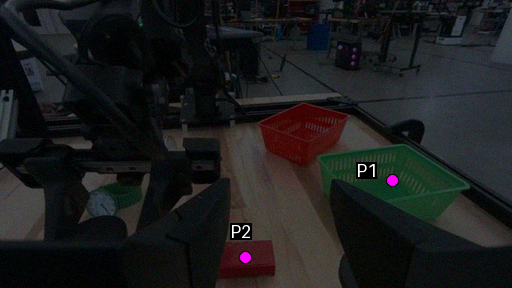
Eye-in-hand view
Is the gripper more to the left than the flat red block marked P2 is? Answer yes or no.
No
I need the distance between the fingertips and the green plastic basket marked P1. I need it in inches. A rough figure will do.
14in
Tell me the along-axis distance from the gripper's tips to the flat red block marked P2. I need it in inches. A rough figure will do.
5in
